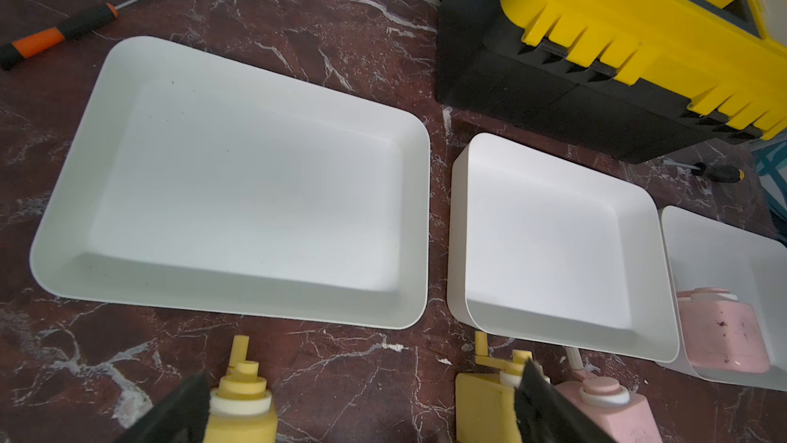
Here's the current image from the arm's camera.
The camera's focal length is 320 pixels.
What left/right and up/down correction puts the screwdriver @ (93, 17) dead ahead of the jaws? Round it. Reply in plain English.
It needs 0.23 meters left and 0.10 meters up.
What's the remaining forward stroke to the screwdriver @ (93, 17)? Round it. Reply in plain English.
The screwdriver @ (93, 17) is 0.25 meters ahead.
From the jaws, how far left or right is the toolbox @ (629, 39)? Round it. Reply in plain English.
It's 0.22 meters right.
